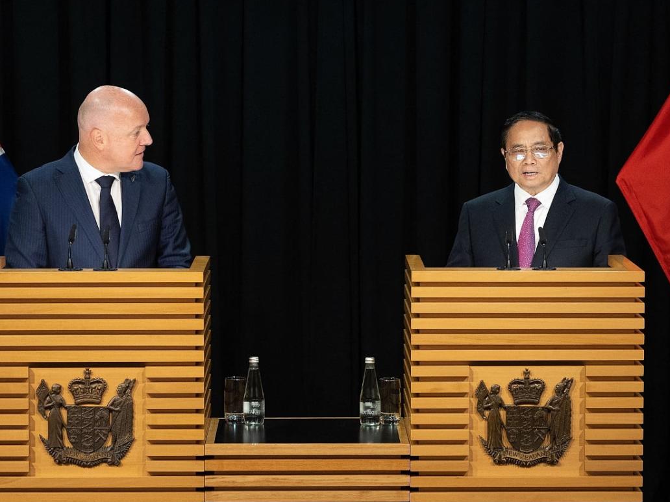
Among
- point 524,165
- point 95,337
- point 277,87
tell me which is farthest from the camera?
point 277,87

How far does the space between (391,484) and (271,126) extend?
12.6ft

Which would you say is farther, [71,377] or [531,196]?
[531,196]

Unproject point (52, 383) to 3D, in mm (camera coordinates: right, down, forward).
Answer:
(-853, 400, 7240)

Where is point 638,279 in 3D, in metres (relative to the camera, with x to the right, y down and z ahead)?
(0.93, 0.09, 7.31)

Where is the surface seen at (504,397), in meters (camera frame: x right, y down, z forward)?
(0.52, 0.45, 7.33)

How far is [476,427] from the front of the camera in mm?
7370

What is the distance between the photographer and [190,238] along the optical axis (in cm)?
1109

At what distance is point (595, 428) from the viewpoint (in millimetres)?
7340

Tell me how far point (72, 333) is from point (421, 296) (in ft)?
3.52

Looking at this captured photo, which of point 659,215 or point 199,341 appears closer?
point 199,341

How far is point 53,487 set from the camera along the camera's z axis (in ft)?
23.9

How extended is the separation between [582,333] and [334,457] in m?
0.87

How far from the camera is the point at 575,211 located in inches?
341

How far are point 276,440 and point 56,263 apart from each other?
1011 mm

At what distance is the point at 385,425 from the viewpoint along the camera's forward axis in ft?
26.4

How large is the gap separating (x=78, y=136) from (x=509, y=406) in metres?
4.34

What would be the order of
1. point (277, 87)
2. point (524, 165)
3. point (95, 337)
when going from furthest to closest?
point (277, 87) > point (524, 165) > point (95, 337)

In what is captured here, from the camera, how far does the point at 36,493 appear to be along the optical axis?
7.30 meters

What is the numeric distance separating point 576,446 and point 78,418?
1.53m

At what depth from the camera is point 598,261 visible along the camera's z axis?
8463 mm

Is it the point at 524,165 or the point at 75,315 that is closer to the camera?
the point at 75,315

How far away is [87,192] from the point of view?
27.1 ft
